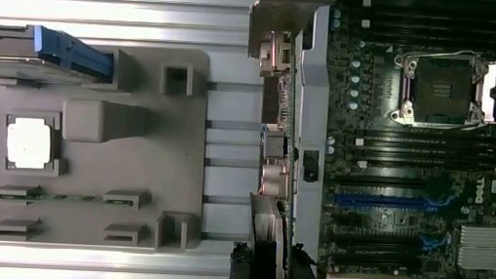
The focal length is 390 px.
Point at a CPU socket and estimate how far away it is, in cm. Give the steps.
Pixel: (441, 83)
Edge pixels: (401, 87), (482, 91)
Size in pixels = sqrt((482 - 401)^2 + (91 - 87)^2) = 81 px
Real size: about 8.1 cm
Depth = focal length * real size / size in pixels = 390 * 8.1 / 81 = 39.0 cm
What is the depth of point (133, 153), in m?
0.399
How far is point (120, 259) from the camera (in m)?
0.411
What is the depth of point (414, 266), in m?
0.396
